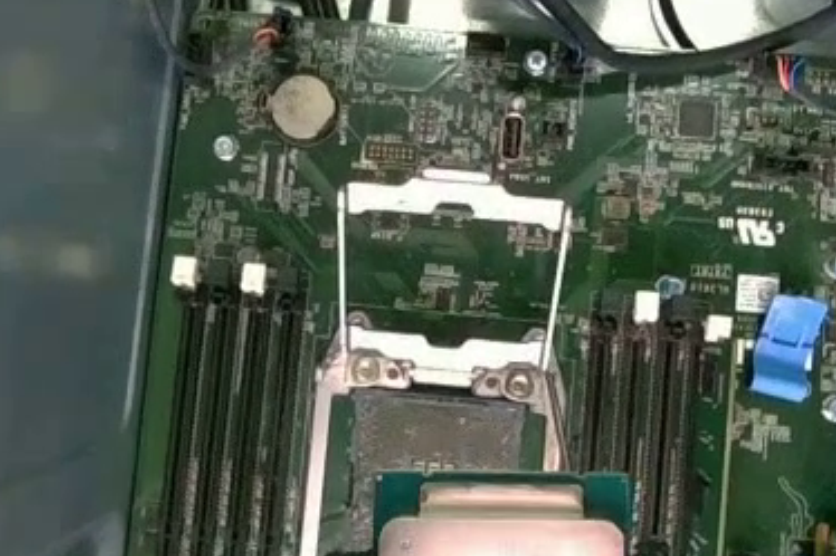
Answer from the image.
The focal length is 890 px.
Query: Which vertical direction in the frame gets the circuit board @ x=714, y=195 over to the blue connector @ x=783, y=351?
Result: down
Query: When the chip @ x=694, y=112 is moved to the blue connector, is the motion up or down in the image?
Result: down
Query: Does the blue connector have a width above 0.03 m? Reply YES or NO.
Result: NO
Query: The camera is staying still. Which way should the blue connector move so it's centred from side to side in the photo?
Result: left
